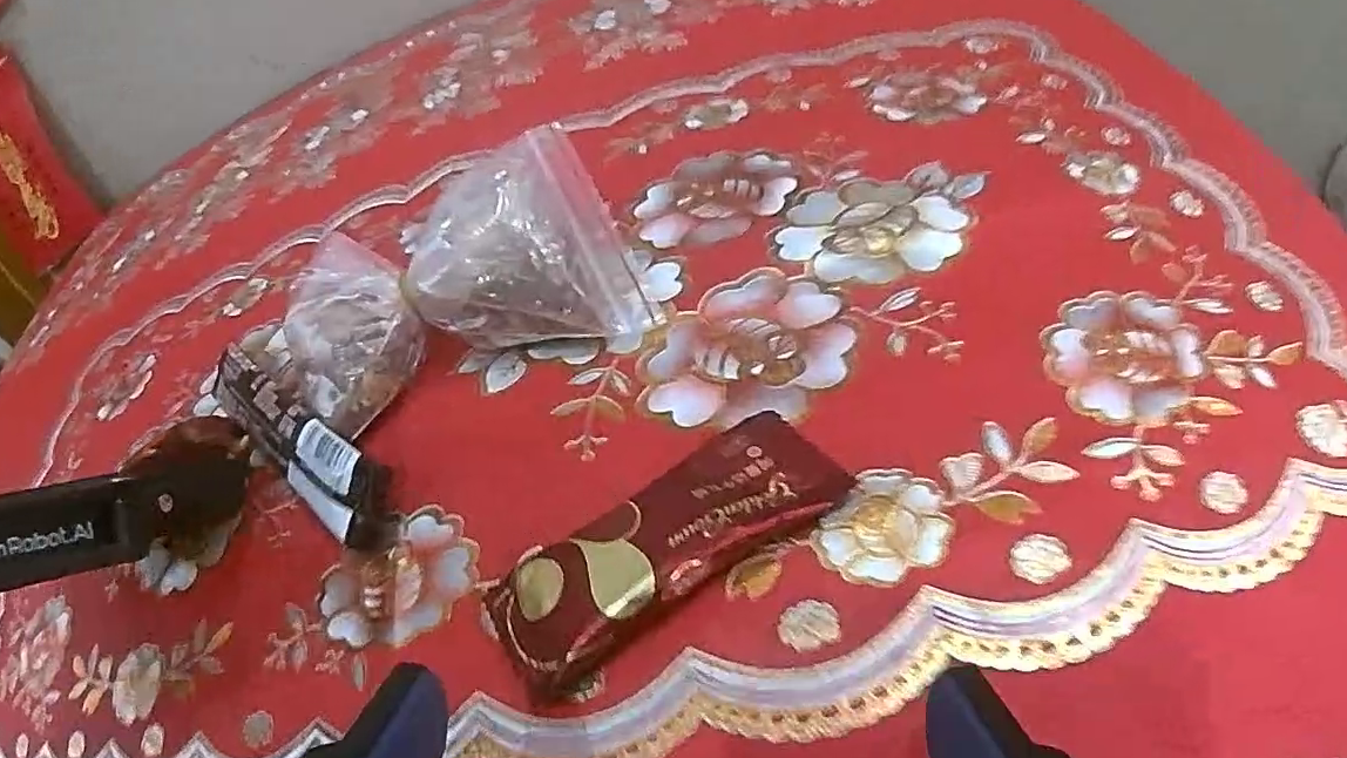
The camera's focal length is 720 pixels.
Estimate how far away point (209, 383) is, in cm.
26.5
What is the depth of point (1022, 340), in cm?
17.2
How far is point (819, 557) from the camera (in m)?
0.155
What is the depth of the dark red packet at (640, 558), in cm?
16.5
